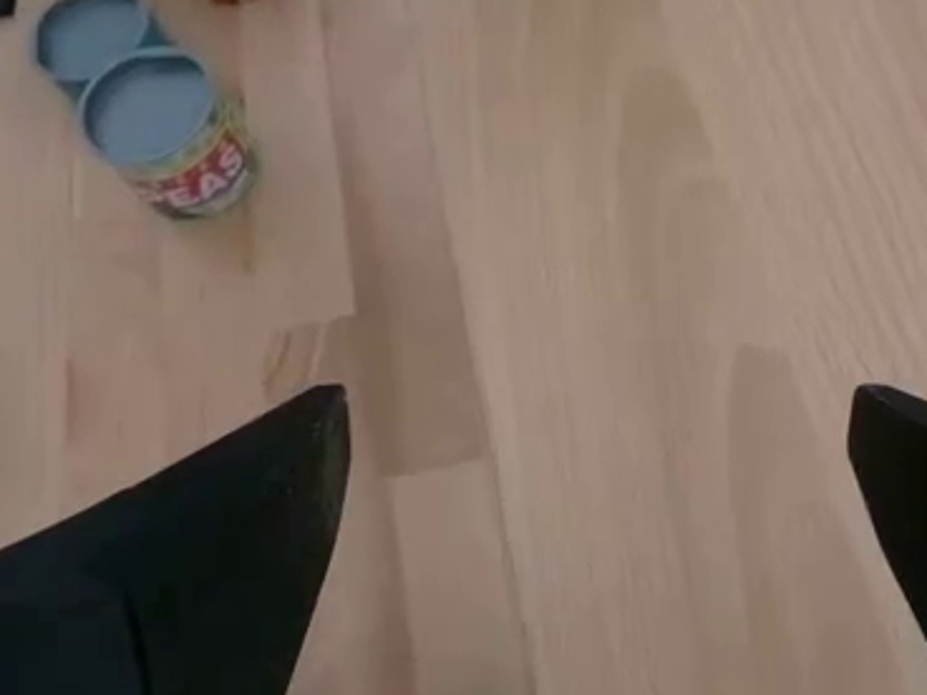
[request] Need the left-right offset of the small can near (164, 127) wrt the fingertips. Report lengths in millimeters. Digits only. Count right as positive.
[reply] -179
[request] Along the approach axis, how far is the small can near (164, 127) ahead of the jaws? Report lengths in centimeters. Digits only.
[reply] 27.4
